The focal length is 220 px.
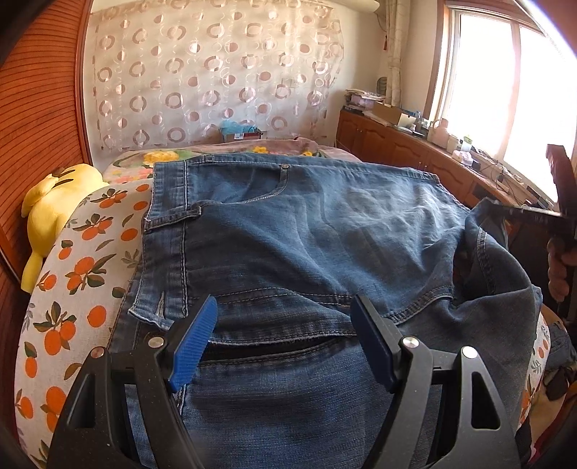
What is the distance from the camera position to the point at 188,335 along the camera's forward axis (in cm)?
7.7

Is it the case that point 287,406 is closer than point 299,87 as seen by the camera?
Yes

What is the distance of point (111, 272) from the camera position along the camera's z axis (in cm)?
15.6

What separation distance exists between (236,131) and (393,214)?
172.6 cm

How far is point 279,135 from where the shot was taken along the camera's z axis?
1.871 m

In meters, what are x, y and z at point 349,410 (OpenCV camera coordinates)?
(0.037, 0.093, 0.095)

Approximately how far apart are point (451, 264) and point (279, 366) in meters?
0.165

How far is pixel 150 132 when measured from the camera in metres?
1.466

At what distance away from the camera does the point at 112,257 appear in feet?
0.552

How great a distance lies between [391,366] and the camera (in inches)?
2.43

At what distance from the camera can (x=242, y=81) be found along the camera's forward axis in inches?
58.05

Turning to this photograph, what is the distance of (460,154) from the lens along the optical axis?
1.008 metres

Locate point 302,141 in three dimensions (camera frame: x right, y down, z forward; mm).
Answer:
(121, -644, 1318)

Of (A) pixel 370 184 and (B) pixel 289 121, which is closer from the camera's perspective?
(A) pixel 370 184

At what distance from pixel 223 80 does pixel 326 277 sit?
1.913 metres

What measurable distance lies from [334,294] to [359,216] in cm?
11.7

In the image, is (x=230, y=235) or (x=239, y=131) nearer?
(x=230, y=235)

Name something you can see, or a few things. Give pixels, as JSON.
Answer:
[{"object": "wooden wardrobe", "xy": [32, 108]}, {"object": "yellow plush toy", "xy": [50, 216]}, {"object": "orange-print sheet", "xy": [72, 281]}]
